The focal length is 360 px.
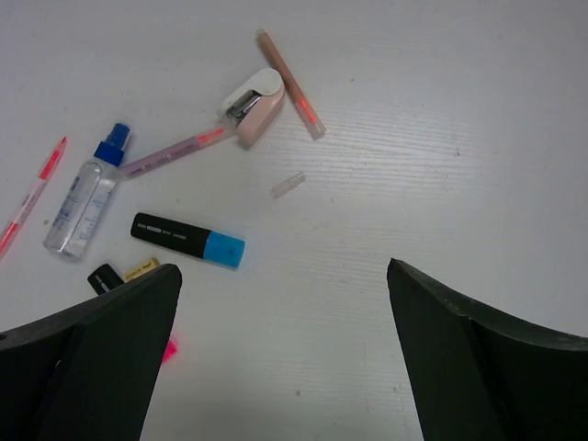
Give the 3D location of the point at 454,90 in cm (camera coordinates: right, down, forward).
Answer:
(15.5, -13.0, 35.2)

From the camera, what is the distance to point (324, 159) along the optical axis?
0.35 meters

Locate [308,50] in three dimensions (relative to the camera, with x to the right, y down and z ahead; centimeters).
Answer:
(1.2, -16.9, 35.5)

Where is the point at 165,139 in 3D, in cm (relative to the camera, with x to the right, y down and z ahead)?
(-12.5, -8.1, 34.8)

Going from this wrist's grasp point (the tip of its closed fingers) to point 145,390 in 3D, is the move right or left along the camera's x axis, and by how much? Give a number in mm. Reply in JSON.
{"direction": "left", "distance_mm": 43}

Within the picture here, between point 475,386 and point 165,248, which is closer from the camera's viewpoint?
point 475,386

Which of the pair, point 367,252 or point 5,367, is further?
point 367,252

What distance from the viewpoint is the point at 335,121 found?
0.35m

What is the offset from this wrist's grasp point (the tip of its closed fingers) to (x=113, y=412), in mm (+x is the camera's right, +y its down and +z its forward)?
(-44, 32, -53)

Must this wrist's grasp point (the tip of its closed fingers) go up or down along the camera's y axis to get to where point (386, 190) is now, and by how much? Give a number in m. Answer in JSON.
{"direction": "up", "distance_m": 0.050}

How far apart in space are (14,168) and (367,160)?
34.0cm

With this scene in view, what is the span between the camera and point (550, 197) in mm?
343

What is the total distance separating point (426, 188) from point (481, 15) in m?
0.19

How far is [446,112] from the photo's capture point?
35.0 centimetres

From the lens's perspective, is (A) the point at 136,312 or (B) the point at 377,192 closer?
(A) the point at 136,312

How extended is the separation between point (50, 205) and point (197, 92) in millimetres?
178

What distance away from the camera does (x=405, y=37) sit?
0.36m

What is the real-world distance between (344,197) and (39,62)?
12.92 inches

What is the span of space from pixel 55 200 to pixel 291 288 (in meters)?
0.24

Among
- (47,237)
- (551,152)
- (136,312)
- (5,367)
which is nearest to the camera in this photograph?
(5,367)

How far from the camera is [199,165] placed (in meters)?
0.35

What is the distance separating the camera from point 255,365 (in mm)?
330

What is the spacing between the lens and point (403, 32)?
1.172 feet

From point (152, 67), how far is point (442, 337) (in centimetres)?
36.4

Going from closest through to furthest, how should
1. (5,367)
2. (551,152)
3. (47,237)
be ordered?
(5,367) < (47,237) < (551,152)

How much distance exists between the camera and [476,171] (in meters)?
0.34

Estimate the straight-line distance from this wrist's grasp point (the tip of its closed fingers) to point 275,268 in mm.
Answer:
190
